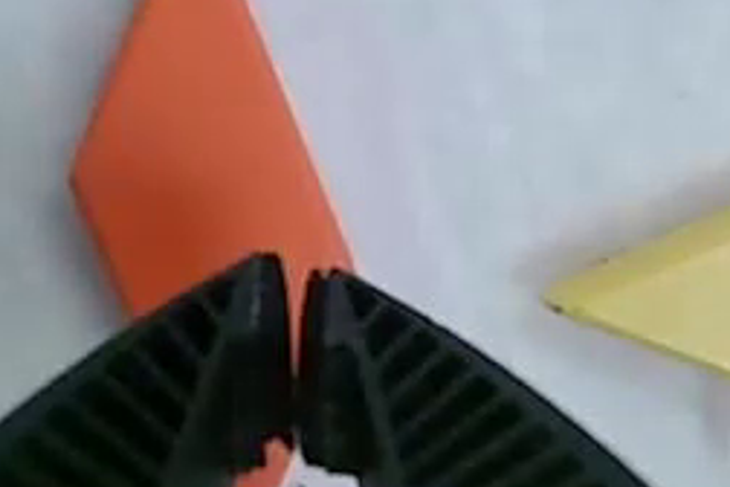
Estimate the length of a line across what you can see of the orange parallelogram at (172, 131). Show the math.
Real size ≈ 2.6 cm
Edge pixels: (71, 173), (283, 87)
Apparent size = √((283 − 71)² + (173 − 87)²) = 229 px
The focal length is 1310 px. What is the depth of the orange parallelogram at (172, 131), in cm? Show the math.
Depth = focal length × real size / apparent size = 1310 × 2.6 / 229 = 14.9 cm
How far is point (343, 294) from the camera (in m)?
0.127
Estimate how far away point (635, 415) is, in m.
0.164
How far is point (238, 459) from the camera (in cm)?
11.7
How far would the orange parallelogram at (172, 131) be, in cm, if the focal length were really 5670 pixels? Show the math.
Depth = focal length × real size / apparent size = 5670 × 2.6 / 229 = 64.4 cm
